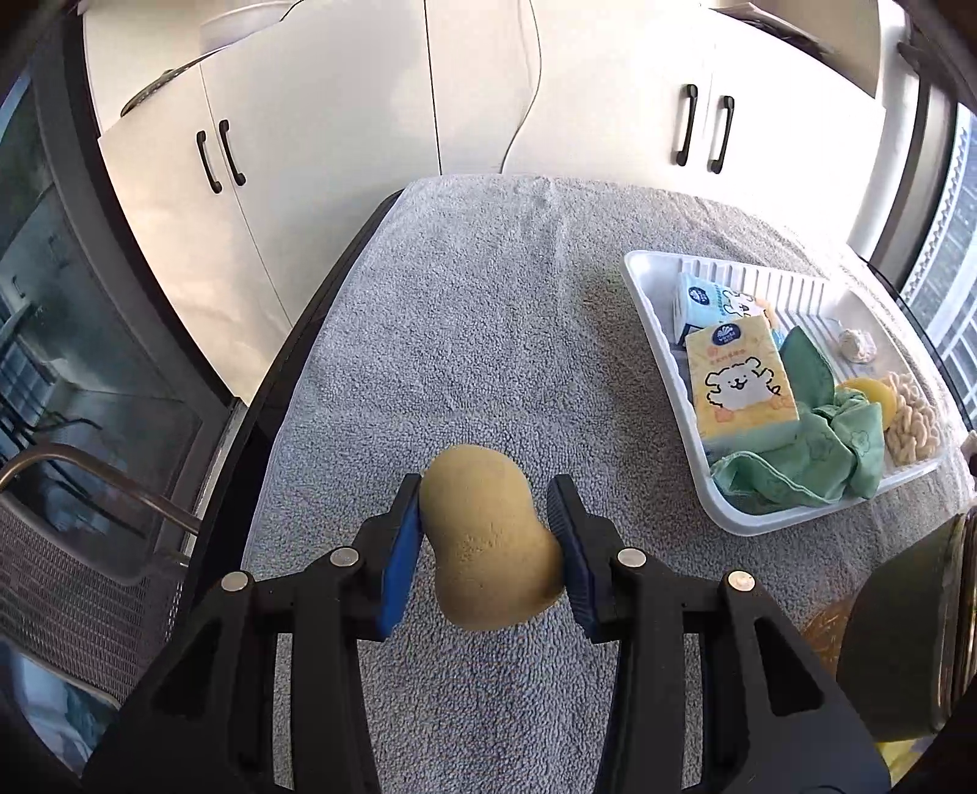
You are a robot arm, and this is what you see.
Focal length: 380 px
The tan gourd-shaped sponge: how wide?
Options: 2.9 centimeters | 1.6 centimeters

2.9 centimeters

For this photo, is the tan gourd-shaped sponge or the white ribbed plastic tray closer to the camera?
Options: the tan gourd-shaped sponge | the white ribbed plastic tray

the tan gourd-shaped sponge

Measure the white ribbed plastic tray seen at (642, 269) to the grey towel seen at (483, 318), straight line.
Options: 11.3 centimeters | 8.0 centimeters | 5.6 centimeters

11.3 centimeters

